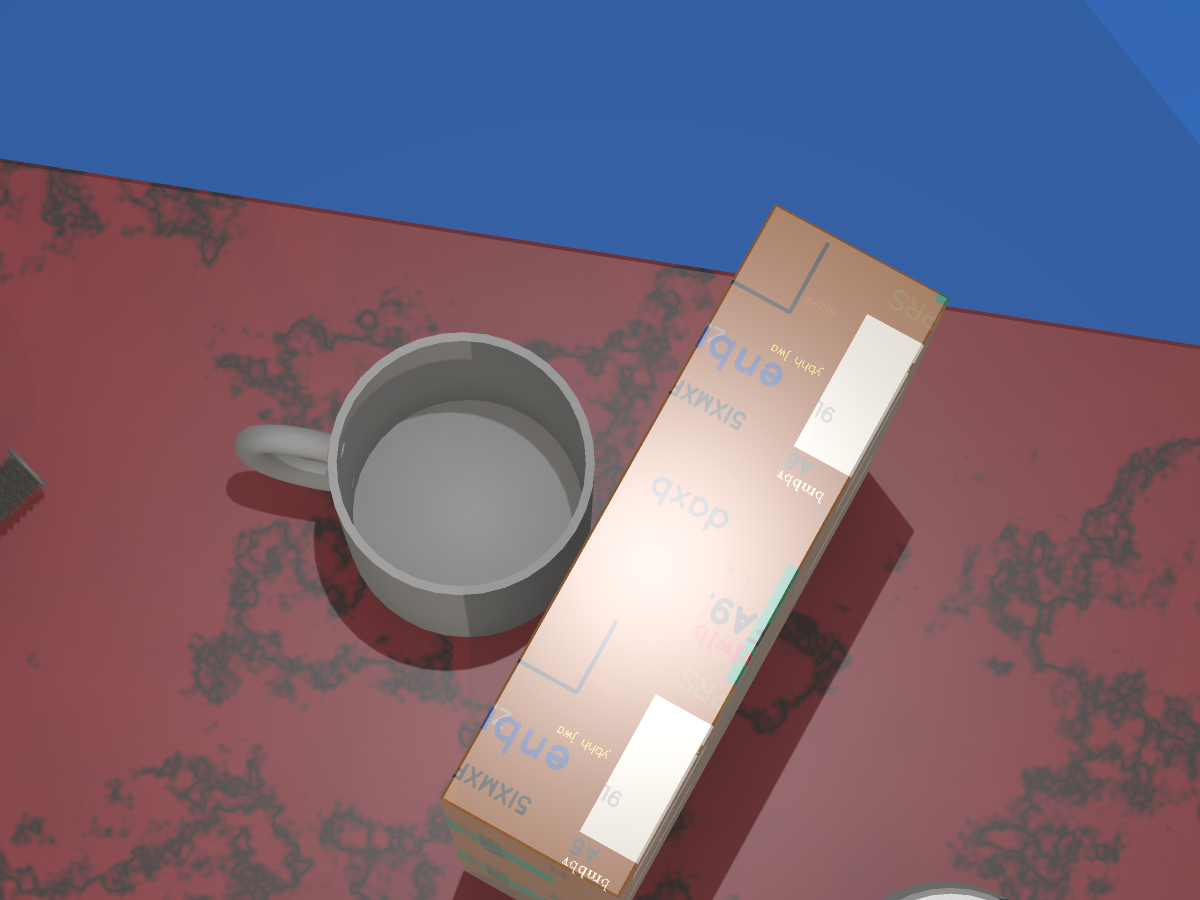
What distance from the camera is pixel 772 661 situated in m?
1.36

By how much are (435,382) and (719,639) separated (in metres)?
0.29

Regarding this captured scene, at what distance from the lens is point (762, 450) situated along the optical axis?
3.550ft

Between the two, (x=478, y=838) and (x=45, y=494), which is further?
(x=45, y=494)

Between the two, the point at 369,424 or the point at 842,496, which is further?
the point at 369,424

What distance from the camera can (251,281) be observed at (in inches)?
54.51

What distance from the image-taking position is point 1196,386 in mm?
1382

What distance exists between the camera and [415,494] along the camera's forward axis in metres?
1.37

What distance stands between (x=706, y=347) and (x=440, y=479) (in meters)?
0.30

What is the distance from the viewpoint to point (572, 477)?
4.491 ft

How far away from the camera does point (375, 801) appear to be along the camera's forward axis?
1.35 meters

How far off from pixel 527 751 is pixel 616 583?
54 millimetres

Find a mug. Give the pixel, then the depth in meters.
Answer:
[450, 480], 1.368 meters

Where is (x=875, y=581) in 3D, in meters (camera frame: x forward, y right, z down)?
(1.367, 0.100, 0.048)

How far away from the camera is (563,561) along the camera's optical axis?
1.29m

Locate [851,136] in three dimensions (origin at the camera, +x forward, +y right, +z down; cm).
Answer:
(207.8, 13.8, -17.3)

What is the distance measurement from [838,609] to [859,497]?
4.2 cm

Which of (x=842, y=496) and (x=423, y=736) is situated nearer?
(x=842, y=496)
